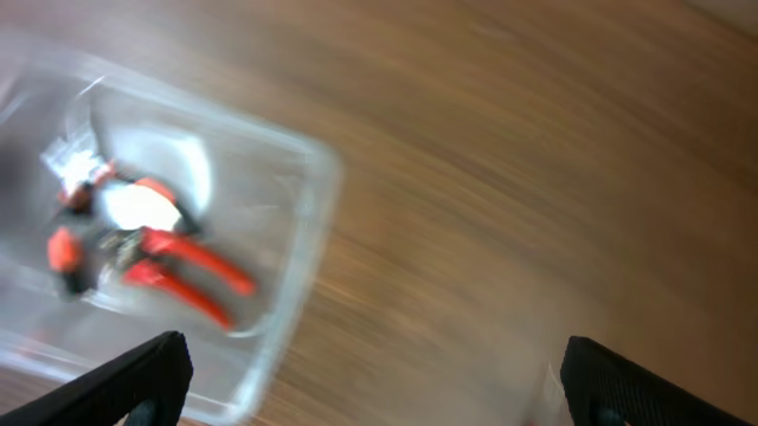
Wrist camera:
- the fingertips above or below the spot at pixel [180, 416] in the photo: above
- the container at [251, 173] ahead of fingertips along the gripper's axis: 9.7 inches
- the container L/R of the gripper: left
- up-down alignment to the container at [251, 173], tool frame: 1.5 inches down
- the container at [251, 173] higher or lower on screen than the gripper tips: higher
